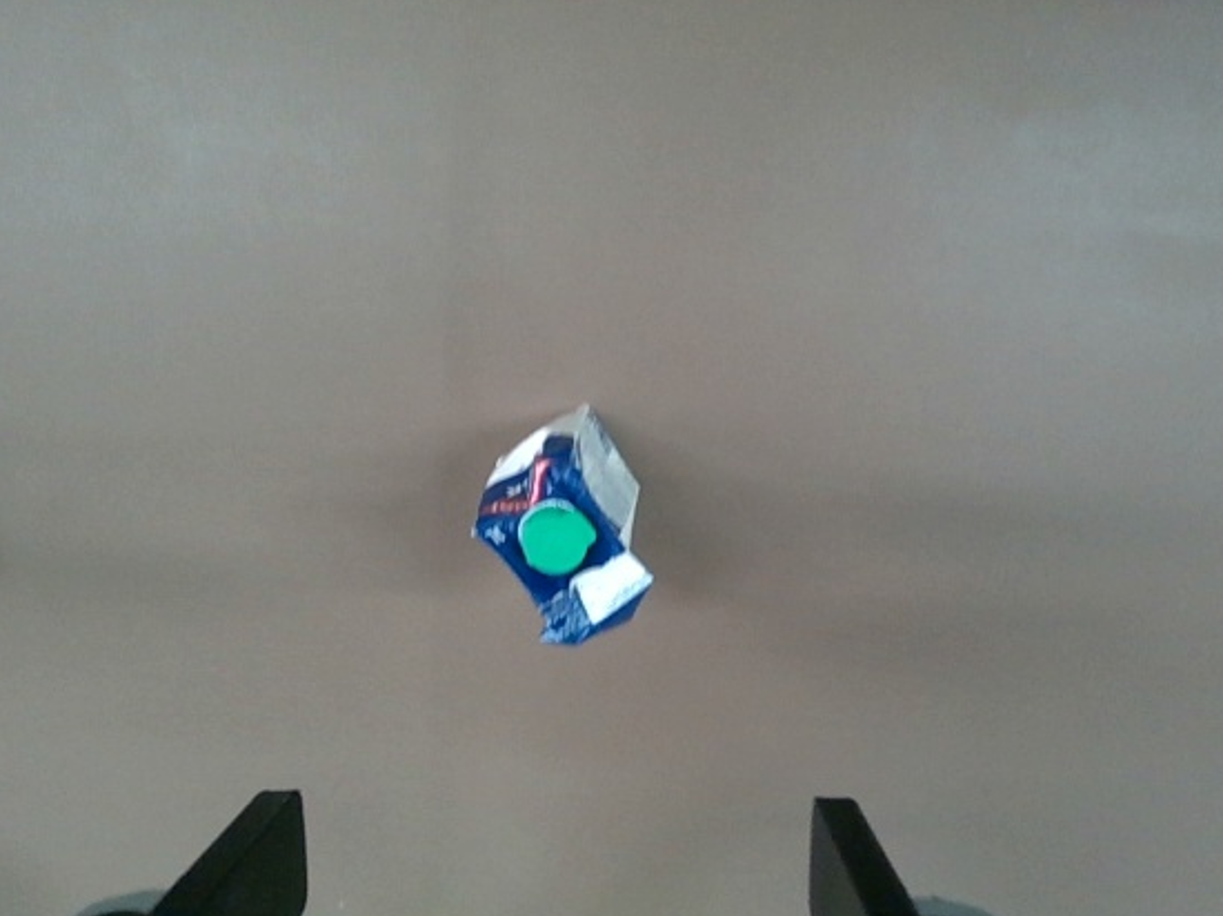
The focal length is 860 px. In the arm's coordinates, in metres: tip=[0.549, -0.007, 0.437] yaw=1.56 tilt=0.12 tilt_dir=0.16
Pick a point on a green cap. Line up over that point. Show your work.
Green cap: pixel (557, 534)
Going straight down, the gripper lands at: (583, 516)
Offset right in the picture: about -0.012 m
Offset up in the picture: about -0.008 m
Picture right, in the arm's axes = (cos(yaw), sin(yaw)) = (cos(1.56), sin(1.56)) = (0.011, 1.000)
Picture up, in the arm's axes = (-sin(yaw), cos(yaw)) = (-1.000, 0.011)
Move = offset right * picture right + offset up * picture up = -0.012 * (0.011, 1.000) + (-0.008) * (-1.000, 0.011) = (0.008, -0.012) m
Goal = tip + move = (0.549, -0.007) + (0.008, -0.012) = (0.557, -0.019) m
Distance to move = sqrt(0.008^2 + (-0.012)^2) = 0.014 m
Lined up already (within 0.02 m)? 0.014 < 0.02, so yes
